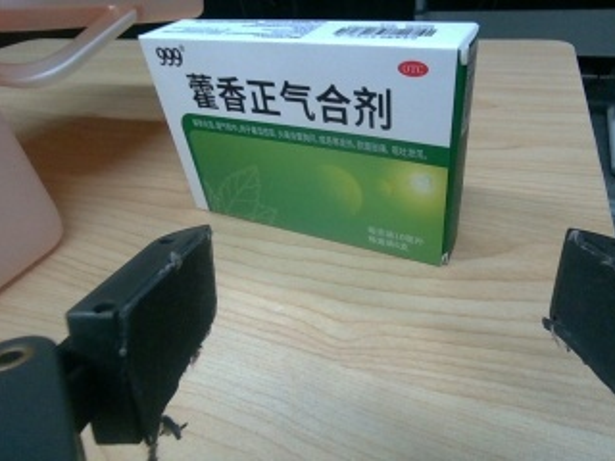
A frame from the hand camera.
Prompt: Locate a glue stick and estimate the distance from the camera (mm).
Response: I don't see the glue stick anywhere in the frame.

Prompt: Quick one: depth of the spot at (185, 436)?
Response: 136 mm

Prompt: Please report the distance between the lens and the carton located at (319, 135).
Response: 171 mm

